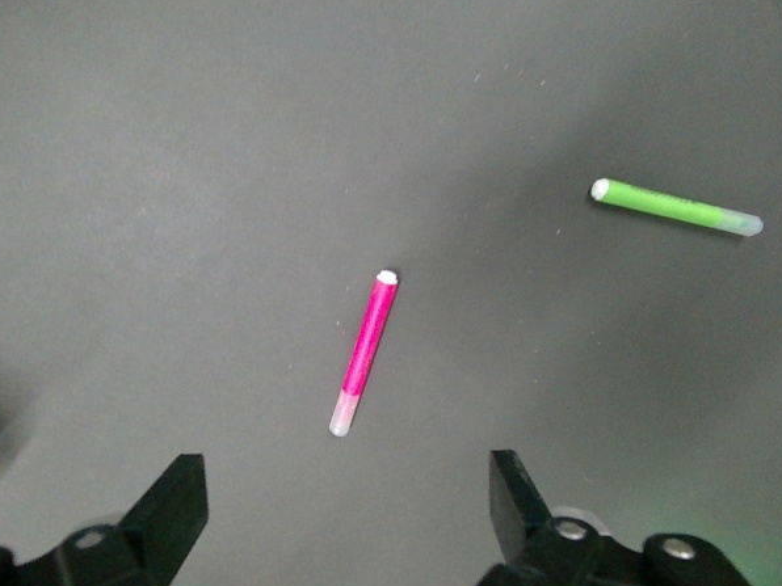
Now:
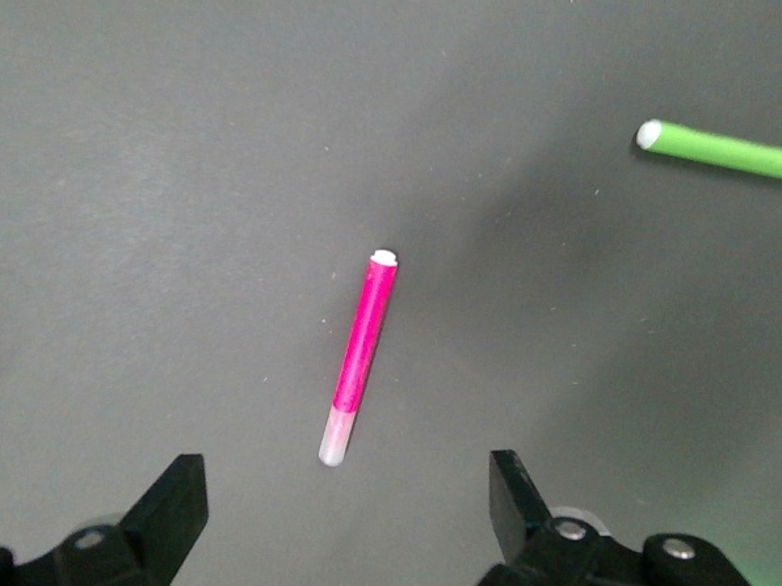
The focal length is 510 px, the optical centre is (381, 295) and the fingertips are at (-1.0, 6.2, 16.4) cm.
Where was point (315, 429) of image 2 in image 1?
[326, 407]
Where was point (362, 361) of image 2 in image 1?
[367, 356]
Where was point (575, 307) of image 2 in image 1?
[538, 321]
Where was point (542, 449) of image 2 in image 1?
[510, 432]
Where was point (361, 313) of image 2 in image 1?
[367, 319]
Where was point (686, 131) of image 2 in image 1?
[629, 188]
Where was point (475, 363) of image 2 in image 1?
[457, 362]
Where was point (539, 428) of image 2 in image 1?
[508, 415]
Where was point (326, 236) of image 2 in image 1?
[342, 258]
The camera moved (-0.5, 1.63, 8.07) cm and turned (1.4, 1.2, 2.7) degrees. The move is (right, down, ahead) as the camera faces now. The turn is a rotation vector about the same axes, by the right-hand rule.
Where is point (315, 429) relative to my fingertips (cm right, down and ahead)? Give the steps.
Same point in image 1: (326, 407)
Lens distortion: small
With the camera's turn undone = (326, 407) rotated by (-1.4, -1.2, -2.7) degrees = (321, 423)
Disparity in x = 321 - 315 = 6 px, too small to triangulate
Depth ~ 31.1 cm
Right of the camera = (x - centre x) * depth / focal length = (315 - 381) * 31.1 / 510 = -4.0 cm
Down from the camera = (y - centre y) * depth / focal length = (429 - 295) * 31.1 / 510 = 8.2 cm
From the fingertips = (right, down, depth) - fingertips = (-4.0, 8.2, 31.1) - (-1.0, 6.2, 16.4) = (-3.0, 2.0, 14.7) cm
Between the fingers? no
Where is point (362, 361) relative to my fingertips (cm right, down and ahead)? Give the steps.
Same point in image 1: (367, 356)
Lens distortion: small
With the camera's turn undone = (367, 356) rotated by (-1.4, -1.2, -2.7) degrees = (359, 370)
Disparity in y = 370 - 361 = 9 px, too small to triangulate
Depth ~ 29.3 cm
Right of the camera = (x - centre x) * depth / focal length = (362 - 381) * 29.3 / 510 = -1.1 cm
Down from the camera = (y - centre y) * depth / focal length = (361 - 295) * 29.3 / 510 = 3.8 cm
From the fingertips = (right, down, depth) - fingertips = (-1.1, 3.8, 29.3) - (-1.0, 6.2, 16.4) = (-0.1, -2.4, 12.9) cm
Between the fingers? no
